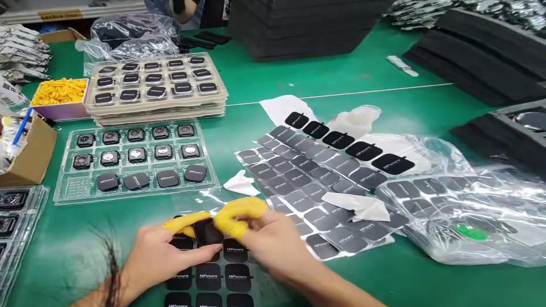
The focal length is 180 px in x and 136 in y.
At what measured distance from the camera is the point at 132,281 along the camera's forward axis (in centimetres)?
14.9

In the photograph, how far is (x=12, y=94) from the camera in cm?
24.0

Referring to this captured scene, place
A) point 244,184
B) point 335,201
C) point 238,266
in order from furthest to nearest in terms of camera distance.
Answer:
point 335,201, point 244,184, point 238,266

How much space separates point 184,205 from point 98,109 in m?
0.320

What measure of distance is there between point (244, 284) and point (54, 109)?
0.583 m

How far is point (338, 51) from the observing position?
2.510ft

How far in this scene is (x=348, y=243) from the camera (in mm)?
337

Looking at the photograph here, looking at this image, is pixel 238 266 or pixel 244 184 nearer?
pixel 238 266

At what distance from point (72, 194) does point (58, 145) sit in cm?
17.5

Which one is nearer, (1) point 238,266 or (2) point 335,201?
(1) point 238,266

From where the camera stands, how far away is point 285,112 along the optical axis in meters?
0.474

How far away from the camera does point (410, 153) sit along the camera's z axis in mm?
508

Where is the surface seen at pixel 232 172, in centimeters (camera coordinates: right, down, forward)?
(-7.2, 4.5, 35.7)

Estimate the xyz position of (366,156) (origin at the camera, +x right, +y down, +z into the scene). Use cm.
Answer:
(14.8, 1.1, 43.0)

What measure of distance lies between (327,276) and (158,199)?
0.256m

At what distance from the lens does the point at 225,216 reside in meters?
0.211

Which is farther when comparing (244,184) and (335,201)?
(335,201)

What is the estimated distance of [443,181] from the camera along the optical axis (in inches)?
18.70

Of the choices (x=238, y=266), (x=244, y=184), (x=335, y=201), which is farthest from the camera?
(x=335, y=201)

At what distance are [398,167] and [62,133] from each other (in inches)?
26.27

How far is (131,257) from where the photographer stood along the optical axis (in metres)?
0.164

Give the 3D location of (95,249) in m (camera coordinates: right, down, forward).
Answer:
(-0.258, 0.197, 0.186)

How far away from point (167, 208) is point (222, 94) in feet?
1.080
